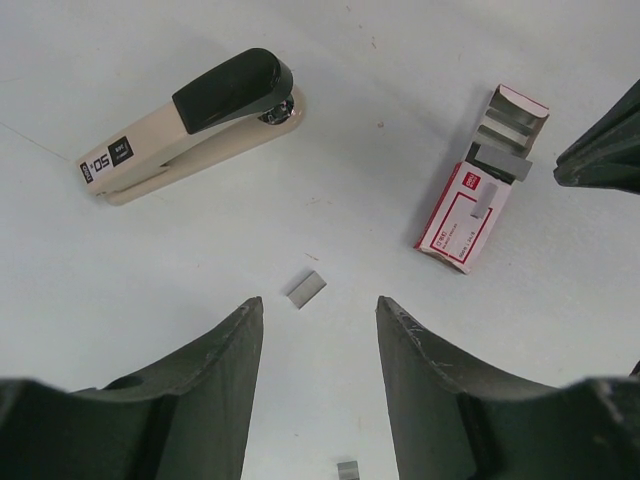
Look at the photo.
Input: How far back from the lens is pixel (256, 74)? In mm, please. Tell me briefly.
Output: 208 mm.
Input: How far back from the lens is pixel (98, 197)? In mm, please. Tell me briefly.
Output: 266 mm.
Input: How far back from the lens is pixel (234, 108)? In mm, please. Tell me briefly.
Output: 211 mm.
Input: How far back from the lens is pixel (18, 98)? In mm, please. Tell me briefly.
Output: 264 mm.
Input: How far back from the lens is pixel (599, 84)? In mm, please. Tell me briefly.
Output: 269 mm.
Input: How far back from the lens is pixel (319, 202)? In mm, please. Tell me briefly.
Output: 268 mm.
